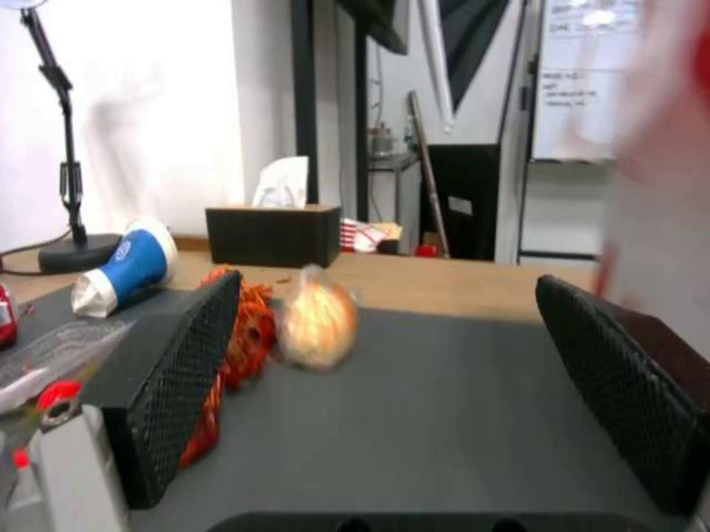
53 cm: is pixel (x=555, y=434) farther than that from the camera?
nope
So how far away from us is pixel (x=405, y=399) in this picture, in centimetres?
31.2 cm
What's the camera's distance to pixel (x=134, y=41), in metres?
0.764 m
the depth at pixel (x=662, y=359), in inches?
3.1 in
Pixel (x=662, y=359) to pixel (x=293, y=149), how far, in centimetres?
95.7 cm
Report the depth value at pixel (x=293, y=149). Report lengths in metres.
0.971 m
